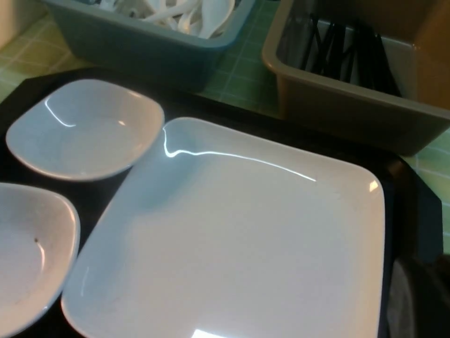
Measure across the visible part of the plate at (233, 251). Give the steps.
Physical span ≈ 25.8 cm
Edges: (95, 227), (384, 227)
Span in the image = 384 − 95 = 289 px
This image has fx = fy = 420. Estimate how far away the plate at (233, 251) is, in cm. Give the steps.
Depth = focal length × physical span / span in the image = 420 × 25.8 / 289 = 37.5 cm
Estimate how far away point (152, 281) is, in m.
0.345
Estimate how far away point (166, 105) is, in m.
0.472
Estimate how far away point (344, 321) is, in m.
0.346
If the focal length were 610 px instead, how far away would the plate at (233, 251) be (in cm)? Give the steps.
Depth = focal length × physical span / span in the image = 610 × 25.8 / 289 = 54.5 cm
